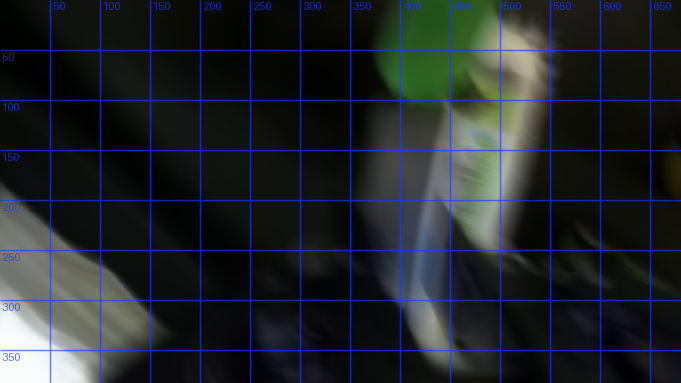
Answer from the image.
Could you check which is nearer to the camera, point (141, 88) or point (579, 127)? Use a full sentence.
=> Looking at point (141, 88) and point (579, 127), what sits nearer the lens is point (141, 88).
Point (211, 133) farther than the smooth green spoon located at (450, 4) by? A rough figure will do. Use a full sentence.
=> The distance from the camera to point (211, 133) minus the distance to the smooth green spoon located at (450, 4) comes out to 87 mm.
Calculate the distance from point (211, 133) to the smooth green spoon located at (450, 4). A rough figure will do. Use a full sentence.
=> Point (211, 133) and the smooth green spoon located at (450, 4) sit about 118 mm from each other.
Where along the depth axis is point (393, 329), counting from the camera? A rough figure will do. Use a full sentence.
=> The estimated depth of point (393, 329) from the camera is 98 mm.
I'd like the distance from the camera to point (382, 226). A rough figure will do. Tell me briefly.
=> Point (382, 226) is at a depth of 151 mm.
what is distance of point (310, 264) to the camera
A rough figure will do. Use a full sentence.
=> In this image, the depth of point (310, 264) is roughly 135 mm.
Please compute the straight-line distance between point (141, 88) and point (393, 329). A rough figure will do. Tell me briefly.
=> Point (141, 88) and point (393, 329) sit about 151 mm from each other.
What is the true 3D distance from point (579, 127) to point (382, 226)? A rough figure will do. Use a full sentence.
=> The vector from point (579, 127) to point (382, 226) has a length of 156 mm.
